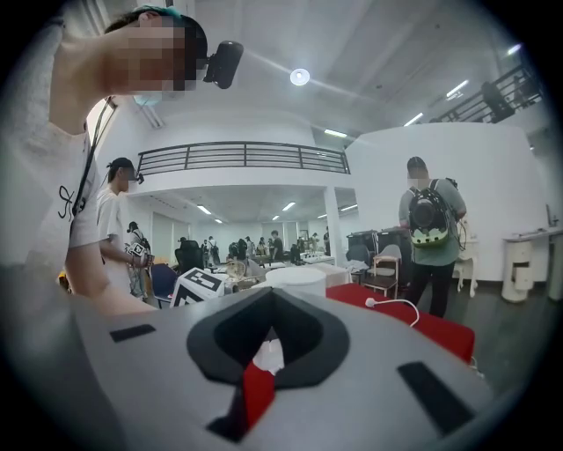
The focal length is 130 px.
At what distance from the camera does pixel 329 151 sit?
3.32 meters

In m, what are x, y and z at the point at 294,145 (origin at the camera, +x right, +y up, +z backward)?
(0.358, 2.031, -3.148)

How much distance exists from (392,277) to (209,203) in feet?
14.94

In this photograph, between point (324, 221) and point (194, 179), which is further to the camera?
point (324, 221)

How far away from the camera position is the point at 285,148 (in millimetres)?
3121

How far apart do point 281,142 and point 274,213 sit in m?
2.64

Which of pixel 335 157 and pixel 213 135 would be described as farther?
pixel 335 157

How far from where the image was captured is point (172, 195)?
115.41 inches

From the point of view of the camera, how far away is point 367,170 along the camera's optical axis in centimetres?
275.4

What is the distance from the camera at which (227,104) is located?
2.74 meters

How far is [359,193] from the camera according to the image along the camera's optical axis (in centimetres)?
305.5

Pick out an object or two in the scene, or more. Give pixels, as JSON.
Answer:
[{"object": "kettle", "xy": [299, 280]}]

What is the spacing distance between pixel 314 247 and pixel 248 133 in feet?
13.33

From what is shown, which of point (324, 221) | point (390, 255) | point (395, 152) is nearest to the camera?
point (390, 255)

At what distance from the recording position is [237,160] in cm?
285.6

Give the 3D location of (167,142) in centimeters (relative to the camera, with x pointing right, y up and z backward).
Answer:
(-291.5, 211.7, -249.1)

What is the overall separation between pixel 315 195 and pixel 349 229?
1.86 metres

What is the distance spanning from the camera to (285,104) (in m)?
2.98
